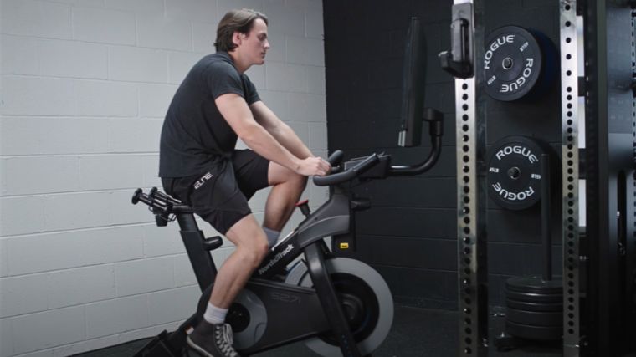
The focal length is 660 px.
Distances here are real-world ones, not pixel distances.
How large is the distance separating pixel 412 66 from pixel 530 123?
85.2 inches

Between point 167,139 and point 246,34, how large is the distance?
585 mm

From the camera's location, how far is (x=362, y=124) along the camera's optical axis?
15.5ft

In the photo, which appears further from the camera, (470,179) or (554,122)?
(554,122)

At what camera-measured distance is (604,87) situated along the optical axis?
281 centimetres

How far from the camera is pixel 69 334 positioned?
11.5ft

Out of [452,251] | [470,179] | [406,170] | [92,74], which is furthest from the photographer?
[452,251]

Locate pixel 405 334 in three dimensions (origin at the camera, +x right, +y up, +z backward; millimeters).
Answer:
(507, -902, -3824)

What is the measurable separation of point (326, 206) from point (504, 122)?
65.3 inches

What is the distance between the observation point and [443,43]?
14.0 ft

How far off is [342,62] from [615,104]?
7.60ft

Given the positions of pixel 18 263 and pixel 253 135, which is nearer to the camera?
pixel 253 135

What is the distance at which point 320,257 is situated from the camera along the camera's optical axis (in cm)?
287

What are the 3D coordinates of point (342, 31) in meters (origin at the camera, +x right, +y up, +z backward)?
(0.18, 1.07, -4.80)

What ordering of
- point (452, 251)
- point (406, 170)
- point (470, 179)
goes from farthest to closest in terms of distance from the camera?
point (452, 251), point (406, 170), point (470, 179)

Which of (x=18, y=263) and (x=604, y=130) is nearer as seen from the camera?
(x=604, y=130)

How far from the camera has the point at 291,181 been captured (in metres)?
2.99

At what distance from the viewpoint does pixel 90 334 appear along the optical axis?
11.8 ft

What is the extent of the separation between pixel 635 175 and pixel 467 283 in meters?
1.53

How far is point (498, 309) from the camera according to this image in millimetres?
4086

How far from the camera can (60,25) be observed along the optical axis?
350cm

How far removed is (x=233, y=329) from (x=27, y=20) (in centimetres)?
191

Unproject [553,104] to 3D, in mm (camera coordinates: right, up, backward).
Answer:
(1372, 429, -3844)
